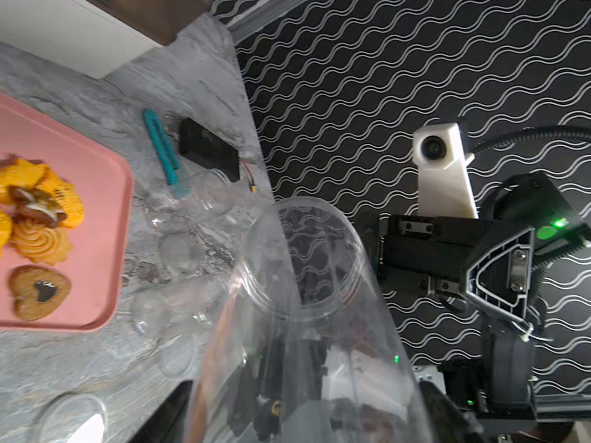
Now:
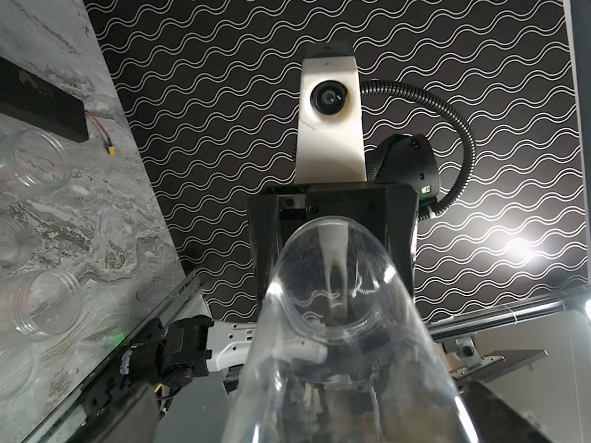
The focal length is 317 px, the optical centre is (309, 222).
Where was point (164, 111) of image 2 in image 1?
[293, 157]
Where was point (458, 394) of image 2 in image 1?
moved
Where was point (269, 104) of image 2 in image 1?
[388, 146]
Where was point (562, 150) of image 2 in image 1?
out of view
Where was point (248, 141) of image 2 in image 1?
[365, 180]
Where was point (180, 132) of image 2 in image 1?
[305, 174]
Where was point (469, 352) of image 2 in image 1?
out of view
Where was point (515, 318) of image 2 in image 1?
out of view
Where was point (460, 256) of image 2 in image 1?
out of view
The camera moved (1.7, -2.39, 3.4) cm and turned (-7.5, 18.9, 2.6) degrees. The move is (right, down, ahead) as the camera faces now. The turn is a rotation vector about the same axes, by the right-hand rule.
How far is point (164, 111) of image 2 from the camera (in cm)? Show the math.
In image 1: (293, 157)
Lens distortion: small, but non-square pixels can throw off triangulation
Estimated depth ≈ 73.8 cm
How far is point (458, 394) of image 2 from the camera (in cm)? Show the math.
In image 1: it moved, so can't triangulate
Estimated depth ≈ 9.4 cm
